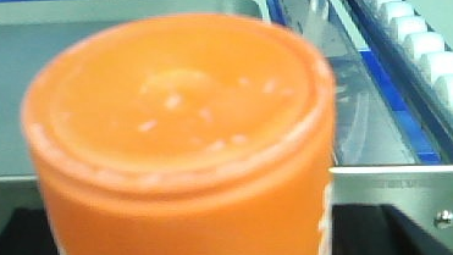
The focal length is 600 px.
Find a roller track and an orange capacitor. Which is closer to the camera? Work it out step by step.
Roller track: at (441, 66), depth ≈ 39.9 cm
Orange capacitor: at (184, 176), depth ≈ 7.0 cm
Compare the depths: 7.0 < 39.9
Closer to the camera: orange capacitor
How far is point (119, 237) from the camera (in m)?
0.07
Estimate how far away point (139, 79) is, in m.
0.09
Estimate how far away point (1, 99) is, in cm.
37.5
